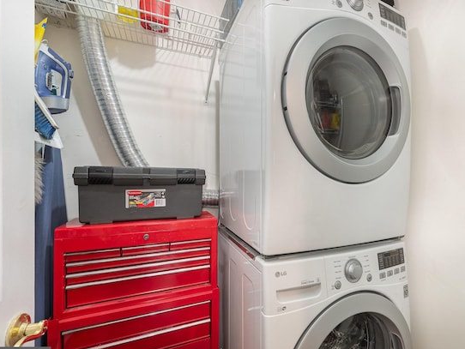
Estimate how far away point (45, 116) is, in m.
0.735
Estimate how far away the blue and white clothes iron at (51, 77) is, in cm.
89.3
